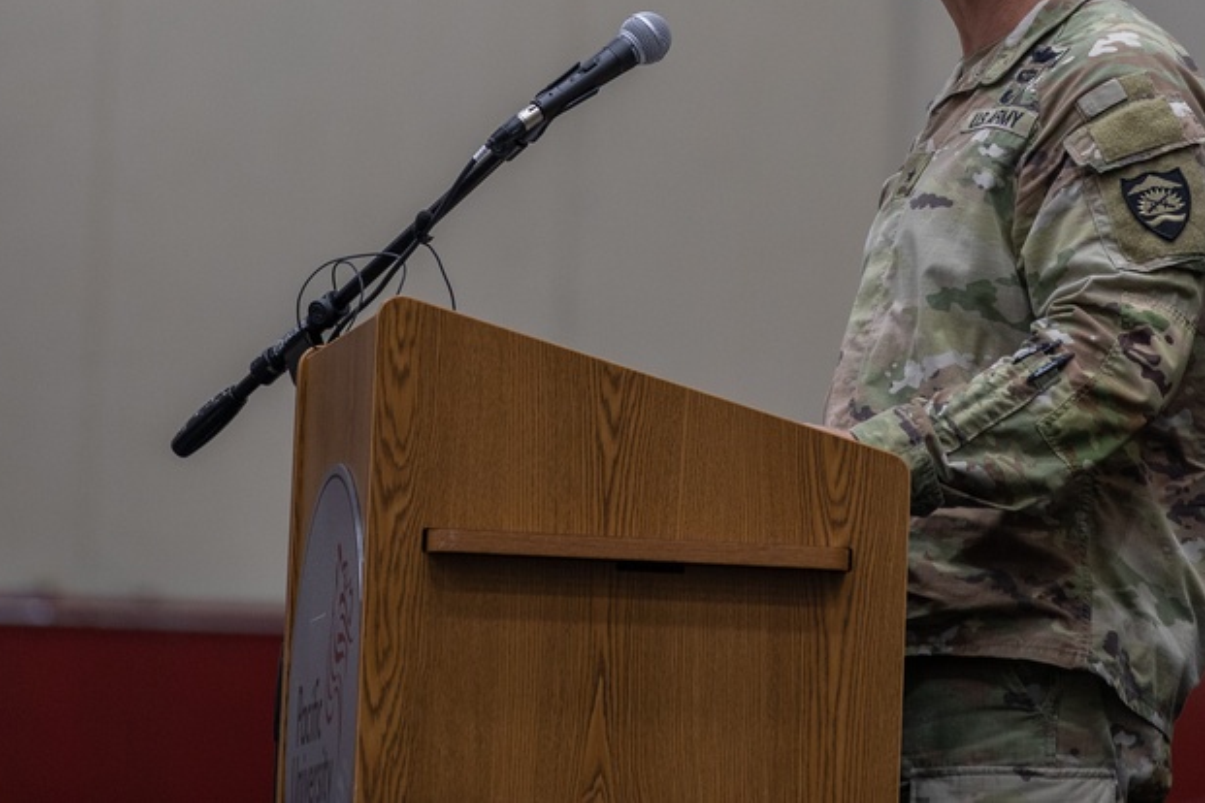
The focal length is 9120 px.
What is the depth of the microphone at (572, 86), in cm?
873.0
